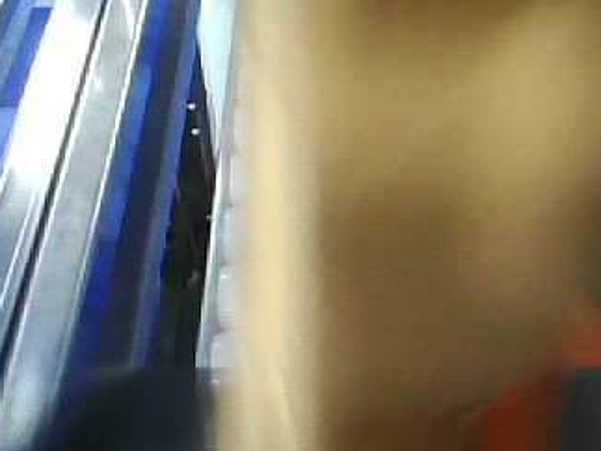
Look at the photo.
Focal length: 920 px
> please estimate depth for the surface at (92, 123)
Relative to the camera, the surface at (92, 123) sits at a depth of 19.1 in.
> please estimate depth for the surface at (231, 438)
Relative to the camera, the surface at (231, 438) sits at a depth of 5.8 in.
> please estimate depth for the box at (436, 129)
Relative to the camera, the box at (436, 129) sits at a depth of 15.3 in.
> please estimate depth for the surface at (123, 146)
Relative to the camera, the surface at (123, 146) sits at a depth of 19.2 in.
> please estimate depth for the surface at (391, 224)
Relative to the camera, the surface at (391, 224) sits at a depth of 14.9 in.
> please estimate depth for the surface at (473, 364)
Relative to the camera, the surface at (473, 364) sits at a depth of 14.0 in.
